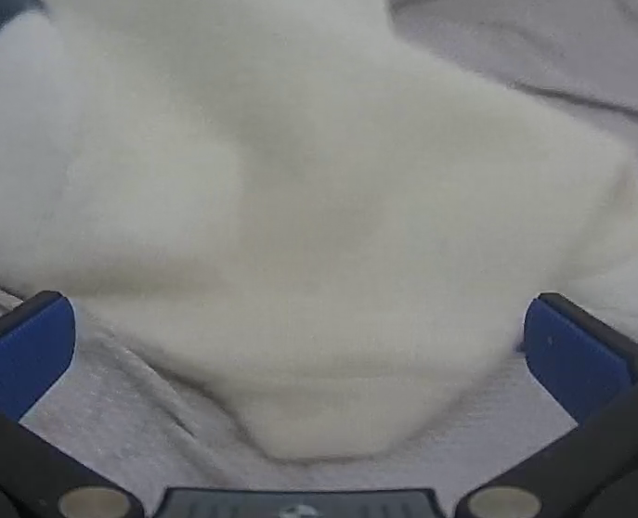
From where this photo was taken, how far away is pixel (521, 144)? 38.3 centimetres.
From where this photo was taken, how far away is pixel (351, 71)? 36.4 centimetres.
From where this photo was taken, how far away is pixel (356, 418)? 31.4 centimetres.
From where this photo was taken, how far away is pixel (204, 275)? 33.1 centimetres.
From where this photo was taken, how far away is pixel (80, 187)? 30.8 centimetres.
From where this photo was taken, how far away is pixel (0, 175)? 29.6 centimetres.
